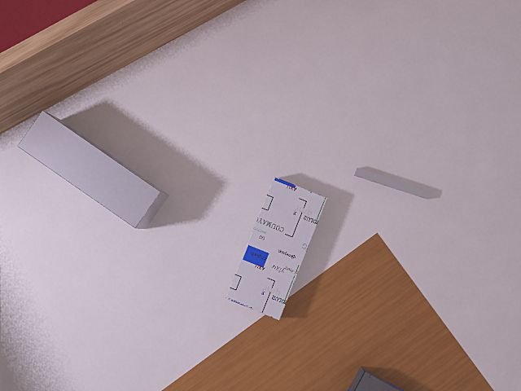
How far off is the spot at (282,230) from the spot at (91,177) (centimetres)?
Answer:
25.8
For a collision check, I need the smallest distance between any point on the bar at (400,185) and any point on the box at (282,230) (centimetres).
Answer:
5.1
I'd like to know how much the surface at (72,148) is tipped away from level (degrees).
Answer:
0
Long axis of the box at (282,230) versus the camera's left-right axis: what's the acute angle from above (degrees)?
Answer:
68
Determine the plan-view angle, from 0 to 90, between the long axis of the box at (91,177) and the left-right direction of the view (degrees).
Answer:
35
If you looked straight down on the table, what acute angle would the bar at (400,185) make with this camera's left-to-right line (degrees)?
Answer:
18
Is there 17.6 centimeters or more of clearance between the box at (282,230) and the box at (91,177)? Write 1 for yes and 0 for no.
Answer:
0
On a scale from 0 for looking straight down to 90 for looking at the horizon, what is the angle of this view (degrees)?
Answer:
4
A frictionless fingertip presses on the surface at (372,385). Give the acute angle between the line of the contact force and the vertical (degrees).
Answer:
0
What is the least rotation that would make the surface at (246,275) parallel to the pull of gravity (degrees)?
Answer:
90
